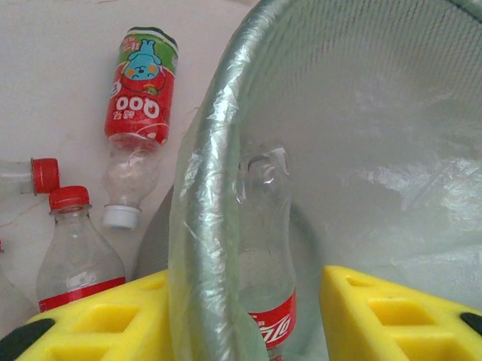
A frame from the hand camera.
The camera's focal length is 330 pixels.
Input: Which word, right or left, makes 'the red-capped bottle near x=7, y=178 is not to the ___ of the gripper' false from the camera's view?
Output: left
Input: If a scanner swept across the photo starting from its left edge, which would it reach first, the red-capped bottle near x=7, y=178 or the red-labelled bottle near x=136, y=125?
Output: the red-capped bottle
